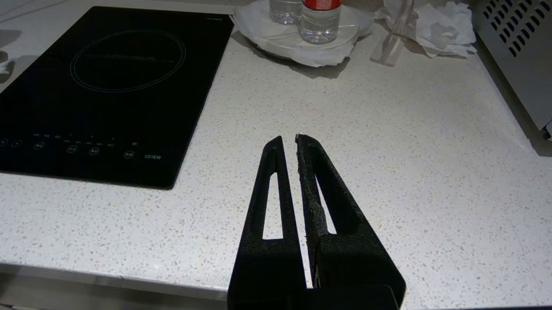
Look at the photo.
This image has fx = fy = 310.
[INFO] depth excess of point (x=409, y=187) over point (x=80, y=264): 6.9 cm
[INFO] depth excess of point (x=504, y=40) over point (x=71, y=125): 7.7 cm
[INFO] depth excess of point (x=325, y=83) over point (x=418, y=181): 11.7 cm
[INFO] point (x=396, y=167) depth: 38.7 cm
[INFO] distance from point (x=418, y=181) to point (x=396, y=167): 3.0 cm
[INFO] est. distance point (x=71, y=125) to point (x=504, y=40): 66.4 cm
